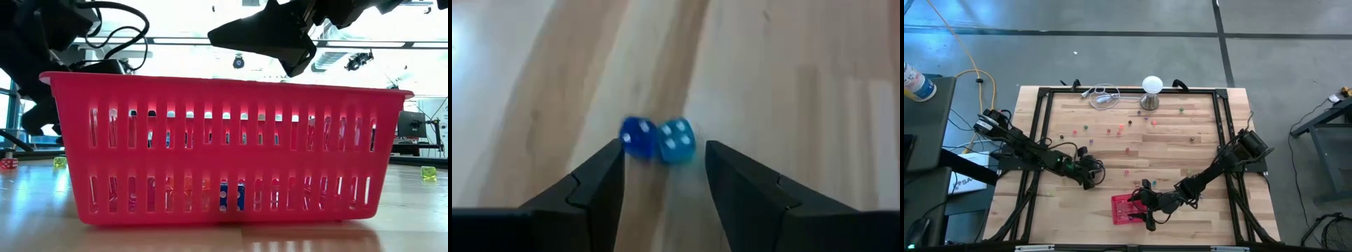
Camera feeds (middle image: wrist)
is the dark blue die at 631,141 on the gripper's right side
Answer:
No
